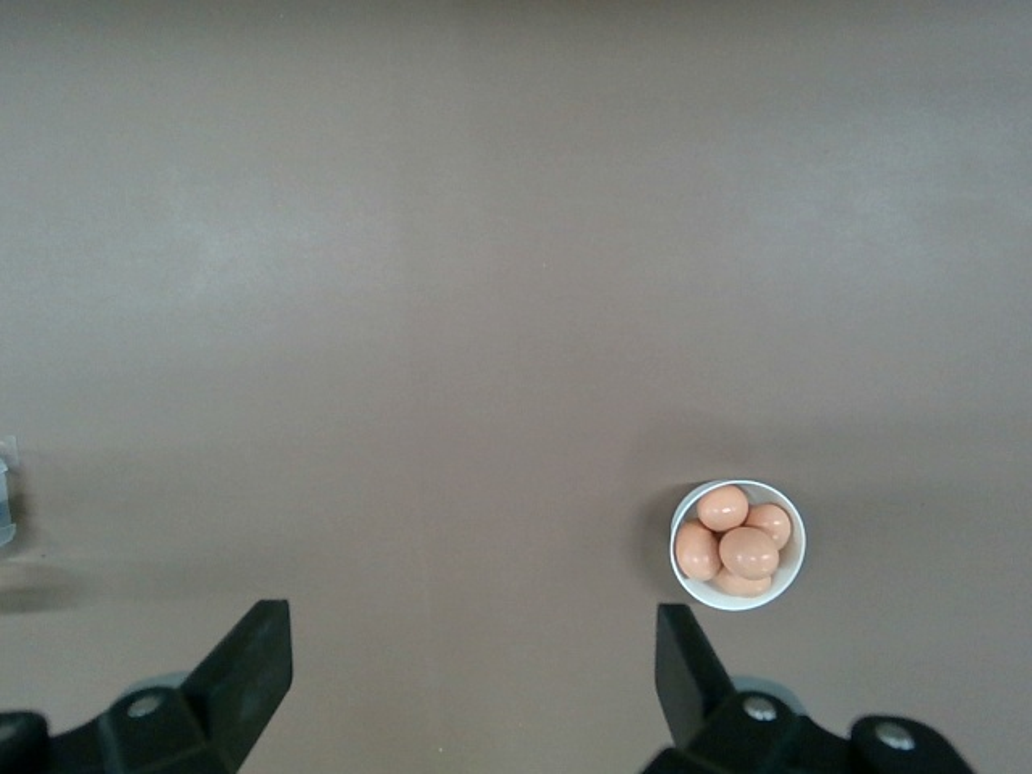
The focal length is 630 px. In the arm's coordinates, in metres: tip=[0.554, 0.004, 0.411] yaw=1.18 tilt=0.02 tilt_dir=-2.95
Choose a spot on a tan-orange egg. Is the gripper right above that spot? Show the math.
Tan-orange egg: pixel (697, 552)
Spot straight below the gripper: (509, 411)
Gap right in the picture ≈ 0.162 m
Gap up in the picture ≈ -0.118 m
Picture right, in the arm's axes = (cos(yaw), sin(yaw)) = (cos(1.18), sin(1.18)) = (0.381, 0.925)
Picture up, in the arm's axes = (-sin(yaw), cos(yaw)) = (-0.925, 0.381)
Move = gap right × picture right + gap up × picture up = 0.162 × (0.381, 0.925) + (-0.118) × (-0.925, 0.381) = (0.171, 0.105) m
Goal = tip + move = (0.554, 0.004) + (0.171, 0.105) = (0.725, 0.109) m
Distance to move = √(0.171² + 0.105²) = 0.201 m
Lined up (within 0.02 m)? 0.201 ≥ 0.02, so no
